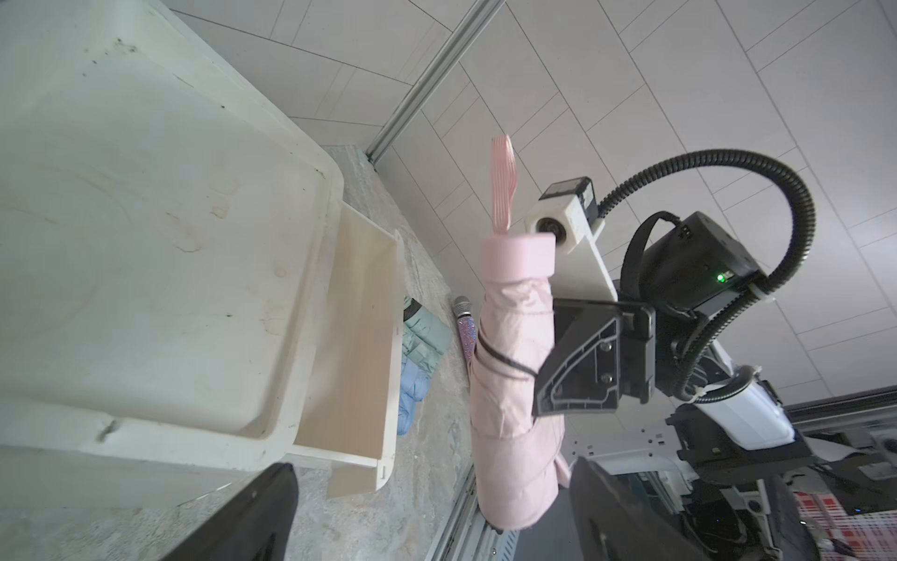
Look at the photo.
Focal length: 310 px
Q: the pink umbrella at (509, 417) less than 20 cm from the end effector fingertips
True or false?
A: True.
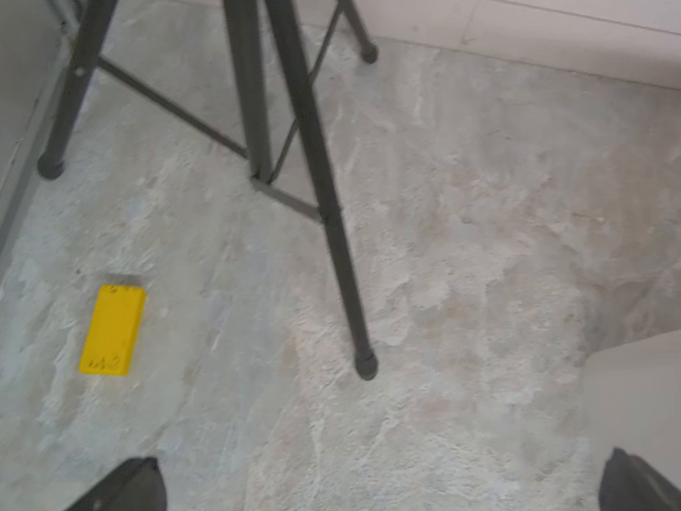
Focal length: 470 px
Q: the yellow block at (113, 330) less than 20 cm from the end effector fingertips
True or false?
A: False.
